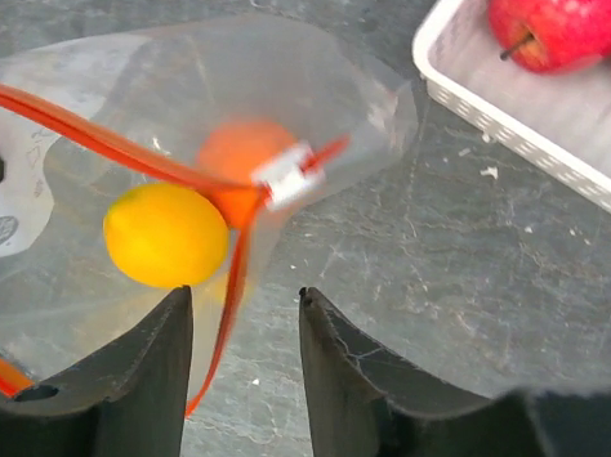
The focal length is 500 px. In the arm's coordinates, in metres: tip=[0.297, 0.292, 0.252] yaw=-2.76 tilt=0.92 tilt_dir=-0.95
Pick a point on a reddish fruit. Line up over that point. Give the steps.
Reddish fruit: at (567, 3)
Spot straight below the gripper: (341, 259)
Offset right in the picture ~ 0.130 m
Offset up in the picture ~ 0.142 m
Picture right, in the arm's axes = (cos(yaw), sin(yaw)) = (cos(-2.76), sin(-2.76)) = (-0.928, -0.372)
Picture up, in the arm's axes = (-sin(yaw), cos(yaw)) = (0.372, -0.928)
Move = offset right * picture right + offset up * picture up = 0.130 * (-0.928, -0.372) + 0.142 * (0.372, -0.928) = (-0.068, -0.180) m
New position = tip + move = (0.297, 0.292) + (-0.068, -0.180) = (0.229, 0.112) m
Distance to move = sqrt((-0.068)**2 + (-0.180)**2) = 0.192 m
Lined up to begin with (within 0.02 m)? 0.192 >= 0.02, so no
